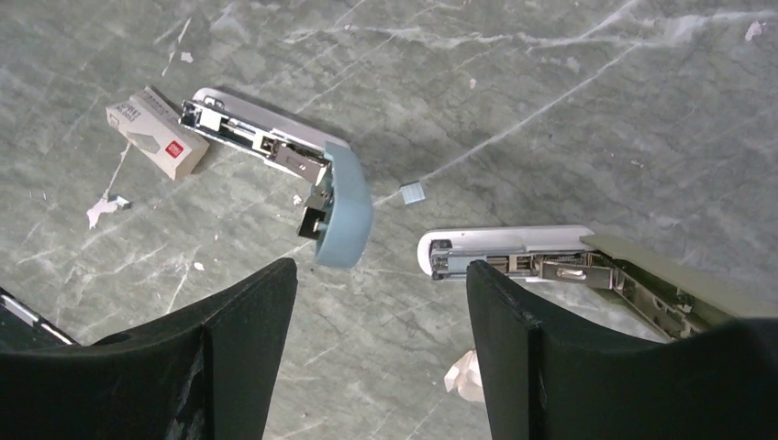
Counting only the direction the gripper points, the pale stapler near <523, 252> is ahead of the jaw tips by 0.05 m.
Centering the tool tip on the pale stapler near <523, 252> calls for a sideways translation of 0.08 m to the right.
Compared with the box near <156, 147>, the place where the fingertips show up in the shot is lower.
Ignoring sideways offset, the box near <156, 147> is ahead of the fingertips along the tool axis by 0.11 m.
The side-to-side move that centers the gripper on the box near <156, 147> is 0.14 m to the left.
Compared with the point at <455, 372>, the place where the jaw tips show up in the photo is higher.
